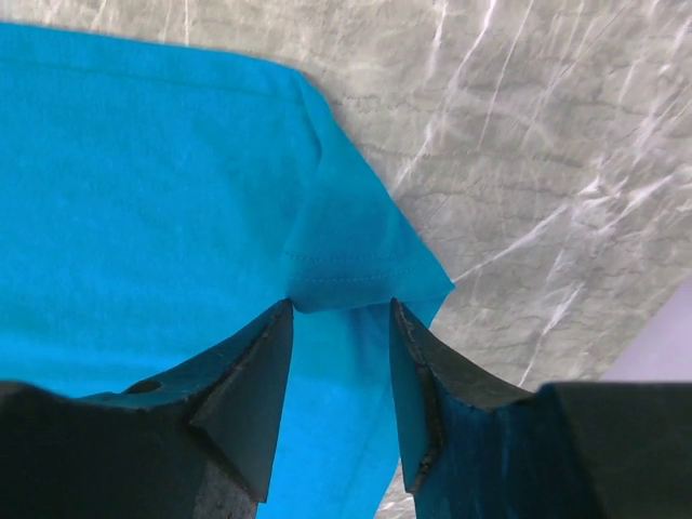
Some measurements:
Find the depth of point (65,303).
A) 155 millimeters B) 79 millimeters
A
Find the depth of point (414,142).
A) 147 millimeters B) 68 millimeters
A
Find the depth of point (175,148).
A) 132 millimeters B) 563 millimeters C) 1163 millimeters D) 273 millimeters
A
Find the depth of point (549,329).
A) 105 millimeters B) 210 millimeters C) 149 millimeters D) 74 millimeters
B
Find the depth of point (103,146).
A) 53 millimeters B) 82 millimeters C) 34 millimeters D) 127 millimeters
D
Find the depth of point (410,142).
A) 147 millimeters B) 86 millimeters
A
